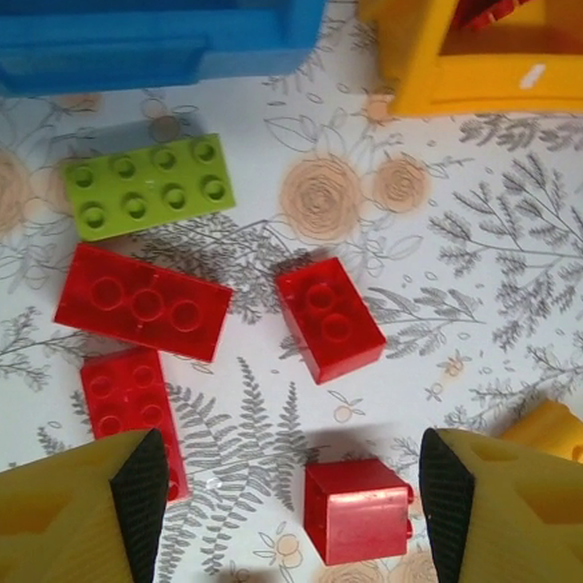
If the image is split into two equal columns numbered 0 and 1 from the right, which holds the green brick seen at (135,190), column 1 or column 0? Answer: column 1
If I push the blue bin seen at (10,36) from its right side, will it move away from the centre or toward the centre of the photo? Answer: away from the centre
